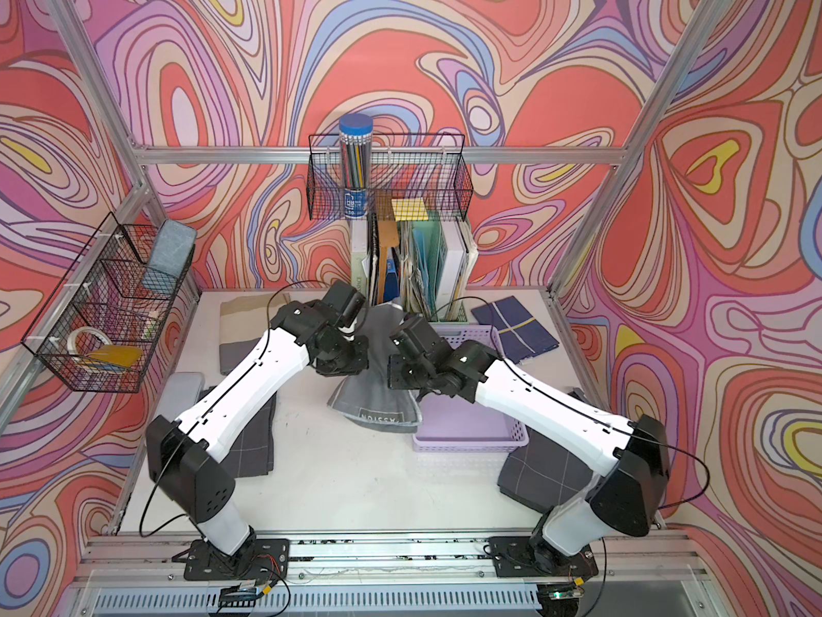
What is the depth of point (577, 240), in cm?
110.7
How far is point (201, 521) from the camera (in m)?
0.456
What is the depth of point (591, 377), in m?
1.075
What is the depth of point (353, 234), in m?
0.965
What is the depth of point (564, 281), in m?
1.220
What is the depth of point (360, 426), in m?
0.779
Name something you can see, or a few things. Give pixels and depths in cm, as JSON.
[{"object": "yellow card in basket", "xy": [108, 353], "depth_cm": 68.4}, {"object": "grey blue sponge", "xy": [175, 241], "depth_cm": 82.5}, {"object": "clear tape roll", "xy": [107, 339], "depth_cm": 74.8}]
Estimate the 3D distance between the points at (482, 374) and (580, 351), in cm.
78.0
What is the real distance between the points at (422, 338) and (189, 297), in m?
0.936
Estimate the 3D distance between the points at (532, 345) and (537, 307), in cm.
16.8
